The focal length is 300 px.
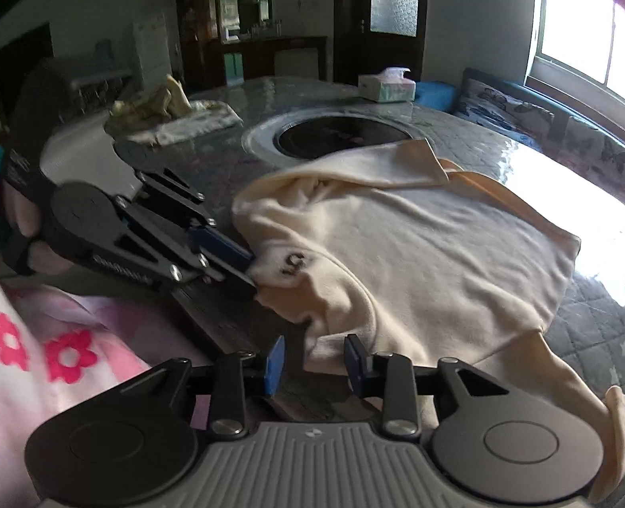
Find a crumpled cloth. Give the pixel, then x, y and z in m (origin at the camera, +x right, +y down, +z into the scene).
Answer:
(154, 104), at (-0.351, -0.338, 0.531)

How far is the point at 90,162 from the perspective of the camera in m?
0.141

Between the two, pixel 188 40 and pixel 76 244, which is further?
pixel 188 40

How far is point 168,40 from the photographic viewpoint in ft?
10.414

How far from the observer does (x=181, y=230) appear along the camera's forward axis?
0.641ft

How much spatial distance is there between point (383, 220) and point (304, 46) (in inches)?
107.05

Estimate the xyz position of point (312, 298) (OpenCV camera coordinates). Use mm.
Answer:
(0, 29, 195)

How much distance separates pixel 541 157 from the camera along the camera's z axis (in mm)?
487

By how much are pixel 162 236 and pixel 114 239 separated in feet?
0.109

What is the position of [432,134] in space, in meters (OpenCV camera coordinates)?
(0.229, -0.231, 0.502)

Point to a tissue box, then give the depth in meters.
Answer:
(387,87), 0.615 meters

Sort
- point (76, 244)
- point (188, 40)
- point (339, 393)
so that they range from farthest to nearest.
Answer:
1. point (188, 40)
2. point (339, 393)
3. point (76, 244)

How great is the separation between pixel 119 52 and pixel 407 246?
15.650 feet

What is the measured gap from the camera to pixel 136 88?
124.26 inches

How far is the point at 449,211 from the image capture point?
304mm

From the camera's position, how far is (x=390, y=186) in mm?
330

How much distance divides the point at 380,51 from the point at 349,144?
2.431 meters

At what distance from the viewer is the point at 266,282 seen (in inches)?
8.30

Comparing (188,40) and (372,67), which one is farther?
(188,40)
